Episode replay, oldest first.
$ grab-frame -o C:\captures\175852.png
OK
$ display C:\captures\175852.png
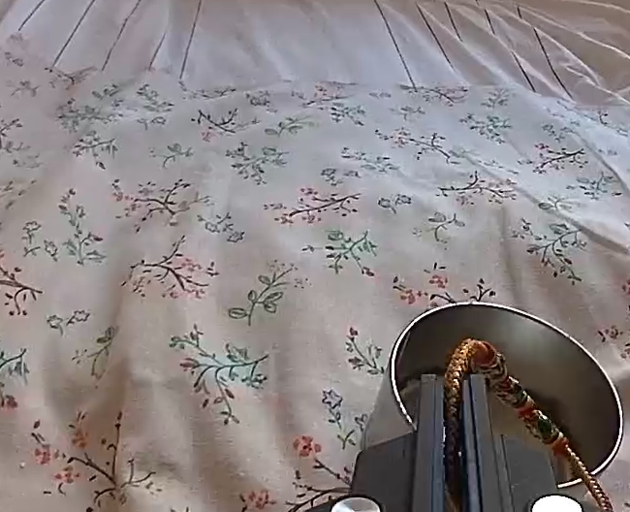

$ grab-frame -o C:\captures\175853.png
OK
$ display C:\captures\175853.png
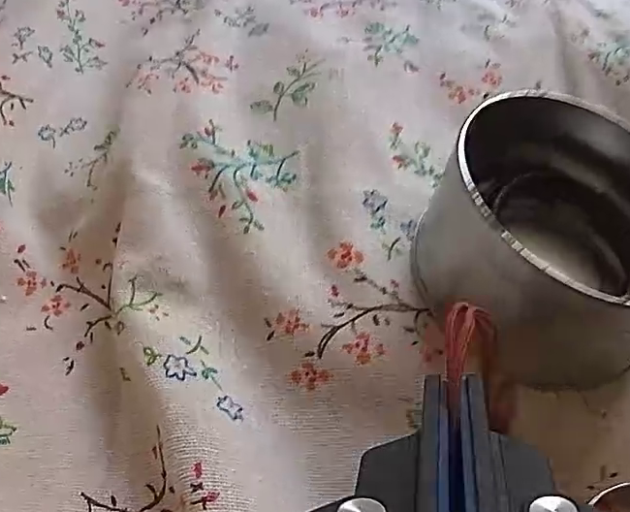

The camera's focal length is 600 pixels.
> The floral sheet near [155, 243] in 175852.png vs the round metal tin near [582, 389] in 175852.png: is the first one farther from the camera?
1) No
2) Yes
2
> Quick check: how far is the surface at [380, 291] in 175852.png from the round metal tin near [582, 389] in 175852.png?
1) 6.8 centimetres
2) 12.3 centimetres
2
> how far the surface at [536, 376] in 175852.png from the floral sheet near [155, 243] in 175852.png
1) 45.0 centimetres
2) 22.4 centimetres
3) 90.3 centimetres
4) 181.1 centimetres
2
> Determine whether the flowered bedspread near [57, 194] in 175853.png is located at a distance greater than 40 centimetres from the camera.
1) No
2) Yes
1
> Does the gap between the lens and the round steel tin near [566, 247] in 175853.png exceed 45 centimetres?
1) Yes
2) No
2
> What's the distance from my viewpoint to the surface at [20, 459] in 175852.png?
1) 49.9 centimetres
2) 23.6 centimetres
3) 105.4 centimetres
2
